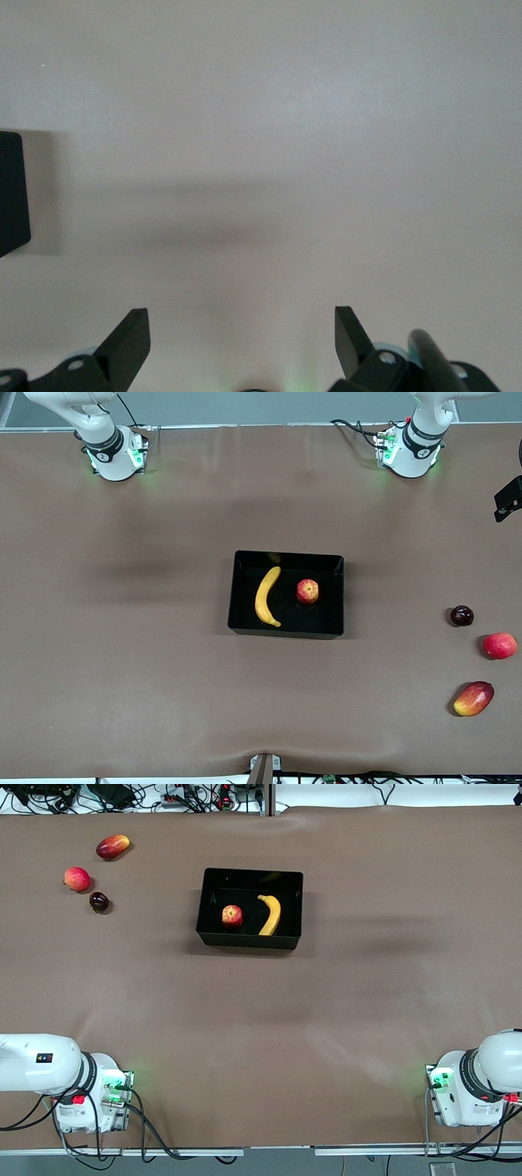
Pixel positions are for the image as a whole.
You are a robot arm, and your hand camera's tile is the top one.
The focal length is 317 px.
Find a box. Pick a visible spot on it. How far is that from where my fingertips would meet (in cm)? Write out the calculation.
Where the fingertips would meet: pixel (242, 312), depth: about 16.4 cm
Box: pixel (12, 192), depth: about 58.7 cm
Ahead = object depth - fingertip depth = 58.7 - 16.4 = 42.3 cm
Right of the fingertips: about -45.9 cm
Down from the fingertips: about -6.9 cm
Distance = sqrt(ahead^2 + right^2 + down^2) = sqrt(42.3^2 + (-45.9)^2 + (-6.9)^2) = 62.8 cm
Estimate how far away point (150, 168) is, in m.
0.62
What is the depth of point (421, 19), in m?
0.54
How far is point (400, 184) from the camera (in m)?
0.59
